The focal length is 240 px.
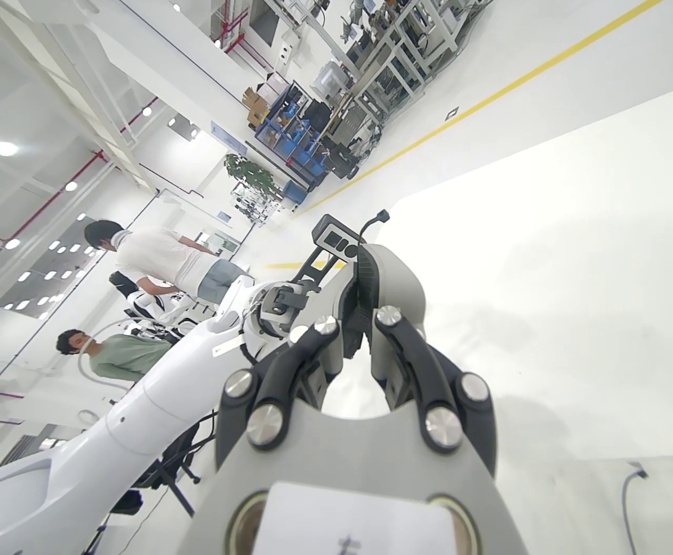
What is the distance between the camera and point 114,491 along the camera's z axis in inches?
9.93

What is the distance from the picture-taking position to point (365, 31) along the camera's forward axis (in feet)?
11.315

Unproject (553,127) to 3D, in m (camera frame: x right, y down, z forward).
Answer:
(1.083, -0.727, 1.289)

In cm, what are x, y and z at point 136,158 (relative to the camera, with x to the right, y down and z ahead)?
(-537.7, -246.8, 571.7)

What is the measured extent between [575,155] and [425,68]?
379.1 cm

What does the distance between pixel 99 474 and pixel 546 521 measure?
42.7 centimetres

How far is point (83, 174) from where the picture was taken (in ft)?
17.417

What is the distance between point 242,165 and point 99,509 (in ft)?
18.578

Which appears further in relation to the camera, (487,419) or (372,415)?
(372,415)

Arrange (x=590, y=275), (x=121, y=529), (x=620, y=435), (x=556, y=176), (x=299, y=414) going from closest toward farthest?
1. (x=299, y=414)
2. (x=620, y=435)
3. (x=590, y=275)
4. (x=556, y=176)
5. (x=121, y=529)

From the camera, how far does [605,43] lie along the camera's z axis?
1333 mm

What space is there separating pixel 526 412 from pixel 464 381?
0.755 feet

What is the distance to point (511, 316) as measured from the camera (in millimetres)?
281

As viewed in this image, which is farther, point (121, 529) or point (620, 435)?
point (121, 529)

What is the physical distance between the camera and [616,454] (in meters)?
0.173

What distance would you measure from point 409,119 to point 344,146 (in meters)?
1.156

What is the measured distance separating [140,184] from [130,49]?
328.0 cm

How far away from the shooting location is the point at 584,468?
181 millimetres

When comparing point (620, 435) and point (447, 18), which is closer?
point (620, 435)

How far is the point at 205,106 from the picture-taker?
4.128 metres

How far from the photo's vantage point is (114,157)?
5.469 meters

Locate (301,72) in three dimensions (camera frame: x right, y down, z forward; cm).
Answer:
(-109.8, -368.2, 460.7)

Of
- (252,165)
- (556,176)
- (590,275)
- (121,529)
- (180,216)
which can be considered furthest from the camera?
(180,216)
